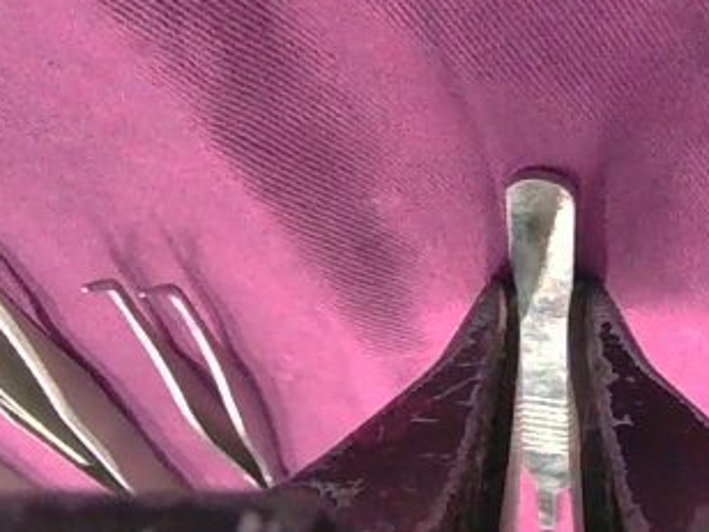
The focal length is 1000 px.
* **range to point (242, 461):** 20 cm
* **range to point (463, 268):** 14 cm
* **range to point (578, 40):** 10 cm
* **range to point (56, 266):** 16 cm
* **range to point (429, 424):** 9 cm
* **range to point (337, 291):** 15 cm
